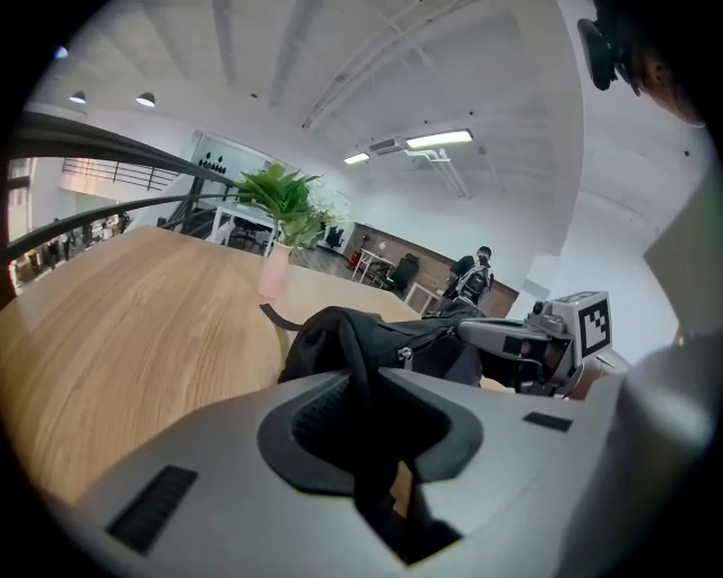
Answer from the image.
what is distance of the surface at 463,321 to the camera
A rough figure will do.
0.2 meters
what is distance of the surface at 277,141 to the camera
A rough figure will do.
3.7 meters
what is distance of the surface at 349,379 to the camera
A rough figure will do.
0.1 meters
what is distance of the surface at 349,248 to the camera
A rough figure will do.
5.4 meters
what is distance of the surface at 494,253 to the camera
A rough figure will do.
2.4 meters
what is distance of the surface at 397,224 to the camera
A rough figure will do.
4.1 meters
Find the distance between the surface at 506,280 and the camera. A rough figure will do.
2.2 meters
